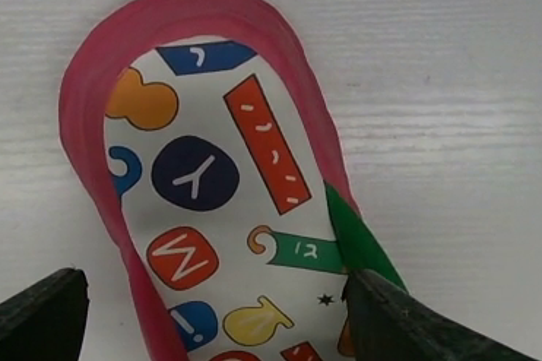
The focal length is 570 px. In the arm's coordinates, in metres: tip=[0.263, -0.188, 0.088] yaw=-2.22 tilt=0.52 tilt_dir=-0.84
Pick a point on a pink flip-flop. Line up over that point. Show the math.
Pink flip-flop: pixel (199, 136)
Going straight down, the gripper lands at: (207, 224)
Offset right in the image ≈ -0.002 m
Offset up in the image ≈ 0.030 m
Image right, in the arm's axes = (cos(yaw), sin(yaw)) = (cos(-2.22), sin(-2.22)) = (-0.605, -0.797)
Image up, in the arm's axes = (-sin(yaw), cos(yaw)) = (0.797, -0.605)
Move = offset right × image right + offset up × image up = -0.002 × (-0.605, -0.797) + 0.030 × (0.797, -0.605) = (0.025, -0.017) m
Goal = tip + move = (0.263, -0.188) + (0.025, -0.017) = (0.288, -0.205) m
Distance to move = √(0.025² + (-0.017)²) = 0.030 m
Already lined up (within 0.02 m)? 0.030 ≥ 0.02, so no
